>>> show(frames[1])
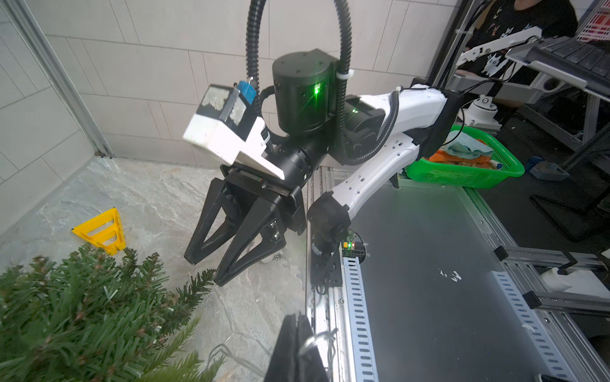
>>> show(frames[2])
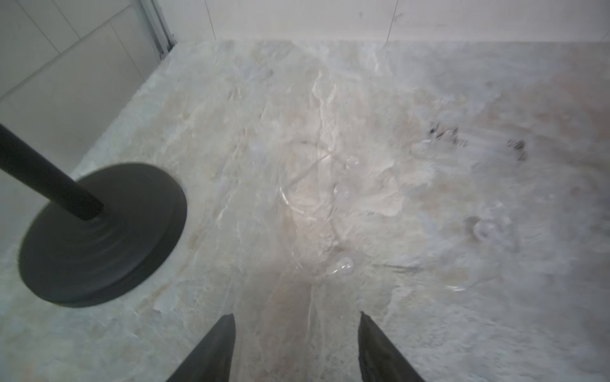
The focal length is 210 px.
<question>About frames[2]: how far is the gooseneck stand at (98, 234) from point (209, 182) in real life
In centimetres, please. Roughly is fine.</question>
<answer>9 centimeters</answer>
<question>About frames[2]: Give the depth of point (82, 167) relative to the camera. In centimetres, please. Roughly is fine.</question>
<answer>22 centimeters</answer>
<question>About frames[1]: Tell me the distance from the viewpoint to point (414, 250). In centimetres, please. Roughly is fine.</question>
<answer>55 centimeters</answer>
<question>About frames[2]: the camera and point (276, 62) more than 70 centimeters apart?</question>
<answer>No</answer>
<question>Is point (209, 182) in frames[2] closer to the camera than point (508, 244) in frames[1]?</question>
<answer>Yes</answer>
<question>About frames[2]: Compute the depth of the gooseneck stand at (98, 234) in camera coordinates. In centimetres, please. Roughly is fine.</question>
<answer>16 centimeters</answer>
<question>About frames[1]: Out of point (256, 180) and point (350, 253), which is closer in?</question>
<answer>Point (256, 180)</answer>
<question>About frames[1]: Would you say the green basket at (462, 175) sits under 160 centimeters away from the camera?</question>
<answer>Yes</answer>
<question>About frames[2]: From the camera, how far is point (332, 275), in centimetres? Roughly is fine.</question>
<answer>15 centimeters</answer>
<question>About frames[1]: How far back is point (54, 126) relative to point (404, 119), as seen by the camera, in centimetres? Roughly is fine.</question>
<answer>26 centimeters</answer>
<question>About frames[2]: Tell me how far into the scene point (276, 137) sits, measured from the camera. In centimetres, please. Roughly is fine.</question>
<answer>23 centimeters</answer>
